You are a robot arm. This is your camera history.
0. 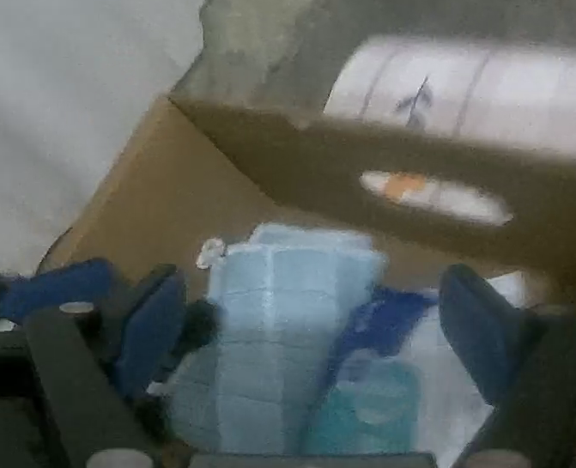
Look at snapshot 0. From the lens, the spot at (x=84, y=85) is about 44.3 inches away.
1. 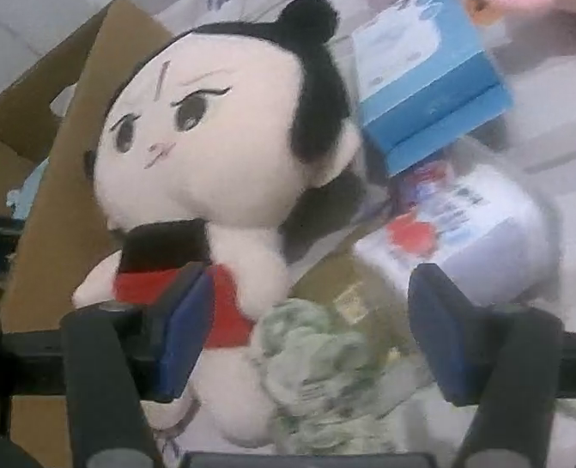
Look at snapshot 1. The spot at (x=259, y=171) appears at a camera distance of 11.7 inches.
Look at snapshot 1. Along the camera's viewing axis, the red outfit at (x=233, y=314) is 11.5 inches out.
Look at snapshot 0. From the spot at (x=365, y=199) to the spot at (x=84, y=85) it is 36.6 inches.
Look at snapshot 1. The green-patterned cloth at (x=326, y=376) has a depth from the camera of 9.7 inches.
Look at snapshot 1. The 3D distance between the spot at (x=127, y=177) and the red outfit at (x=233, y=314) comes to 3.6 inches.
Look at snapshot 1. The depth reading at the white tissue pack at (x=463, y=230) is 9.0 inches.
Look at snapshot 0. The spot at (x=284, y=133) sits 12.2 inches from the camera.
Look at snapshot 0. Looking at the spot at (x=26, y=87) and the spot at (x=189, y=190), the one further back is the spot at (x=26, y=87).
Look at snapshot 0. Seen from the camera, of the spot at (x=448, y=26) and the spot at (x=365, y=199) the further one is the spot at (x=448, y=26).
